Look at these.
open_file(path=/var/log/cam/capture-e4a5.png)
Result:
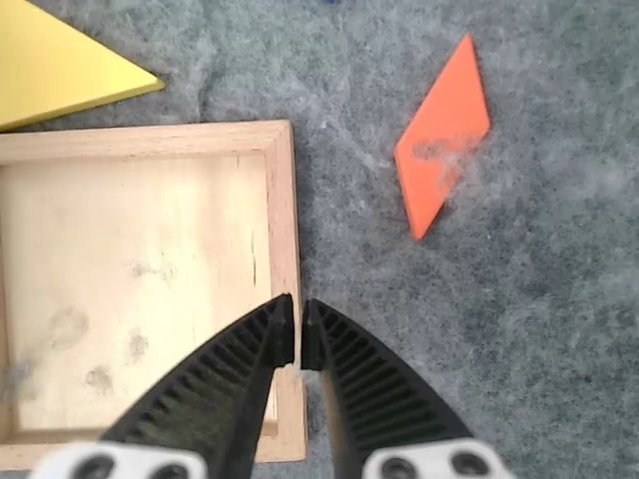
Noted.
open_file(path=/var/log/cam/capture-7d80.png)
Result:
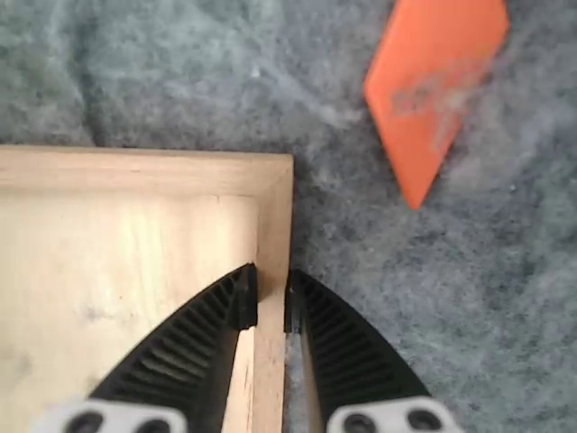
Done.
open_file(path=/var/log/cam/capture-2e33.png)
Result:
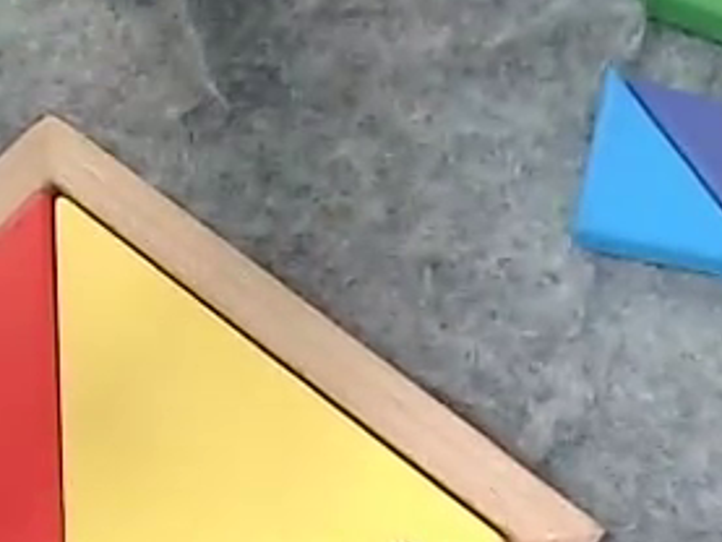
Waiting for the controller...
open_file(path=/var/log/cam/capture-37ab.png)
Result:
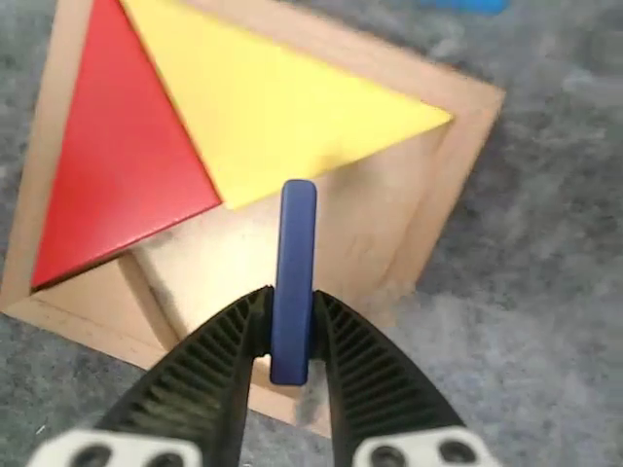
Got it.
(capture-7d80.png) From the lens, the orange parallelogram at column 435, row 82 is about 0.098m away.
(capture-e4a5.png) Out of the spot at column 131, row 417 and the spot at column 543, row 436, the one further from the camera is the spot at column 543, row 436.
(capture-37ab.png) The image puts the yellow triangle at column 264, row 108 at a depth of 0.123m.
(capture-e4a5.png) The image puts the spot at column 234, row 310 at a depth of 0.171m.
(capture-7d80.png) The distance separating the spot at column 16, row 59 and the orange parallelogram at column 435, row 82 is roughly 0.109m.
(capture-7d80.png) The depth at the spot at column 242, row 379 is 0.134m.
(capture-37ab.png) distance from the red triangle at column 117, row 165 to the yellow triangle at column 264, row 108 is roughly 0.049m
